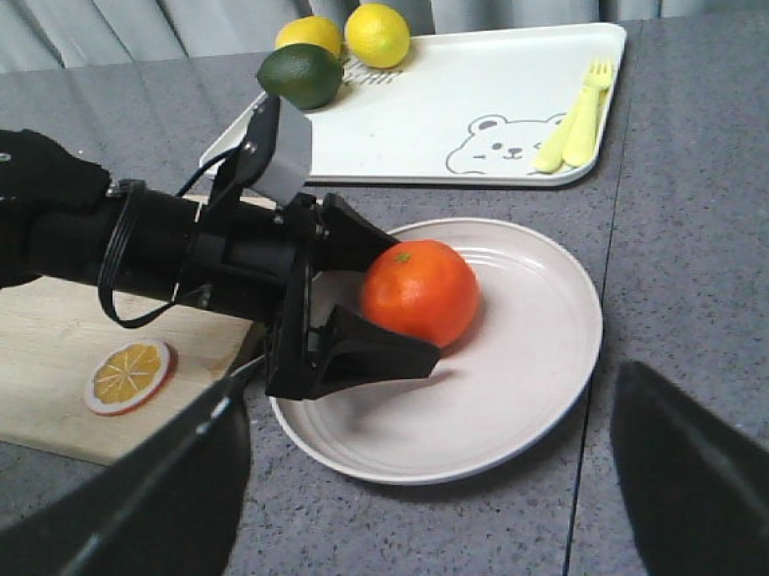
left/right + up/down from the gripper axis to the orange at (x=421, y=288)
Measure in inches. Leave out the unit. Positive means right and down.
(-0.3, 3.3)
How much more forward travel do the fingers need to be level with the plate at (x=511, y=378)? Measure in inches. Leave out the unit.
8.7
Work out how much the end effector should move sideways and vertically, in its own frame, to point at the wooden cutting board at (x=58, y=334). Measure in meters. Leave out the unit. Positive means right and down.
(-0.267, 0.159)
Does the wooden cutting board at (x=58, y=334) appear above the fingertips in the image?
yes
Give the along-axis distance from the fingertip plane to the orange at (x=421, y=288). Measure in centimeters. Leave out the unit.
23.6
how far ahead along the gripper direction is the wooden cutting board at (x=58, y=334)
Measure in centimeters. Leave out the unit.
32.1
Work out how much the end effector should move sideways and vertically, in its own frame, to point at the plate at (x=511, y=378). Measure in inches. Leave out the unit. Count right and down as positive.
(1.7, 5.2)
